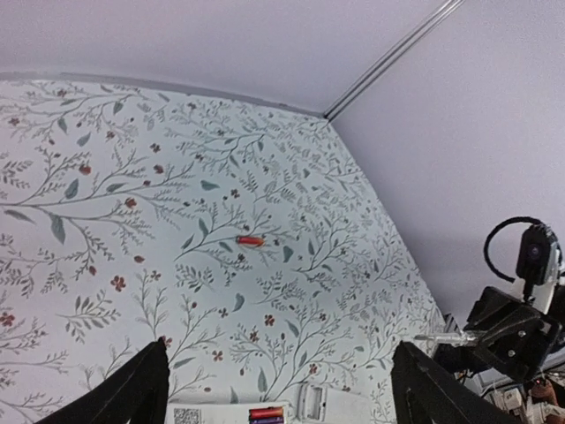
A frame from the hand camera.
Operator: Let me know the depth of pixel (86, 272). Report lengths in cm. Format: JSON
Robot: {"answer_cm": 26.3}
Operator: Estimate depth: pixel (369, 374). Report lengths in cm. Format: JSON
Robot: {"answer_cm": 43.3}
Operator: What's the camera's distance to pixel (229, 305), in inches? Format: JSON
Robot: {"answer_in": 14.0}
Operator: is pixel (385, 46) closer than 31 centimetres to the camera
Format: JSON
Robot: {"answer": false}
